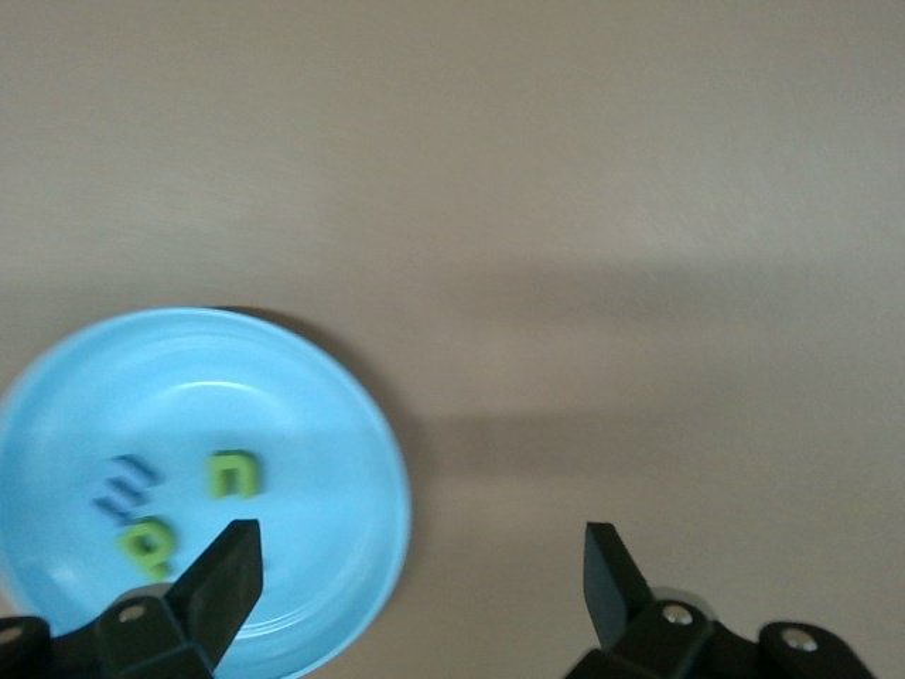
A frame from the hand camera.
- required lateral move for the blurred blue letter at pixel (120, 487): Left
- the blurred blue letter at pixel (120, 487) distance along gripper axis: 108mm
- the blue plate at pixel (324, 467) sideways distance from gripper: 58mm to the left
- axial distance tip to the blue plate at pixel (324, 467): 118mm
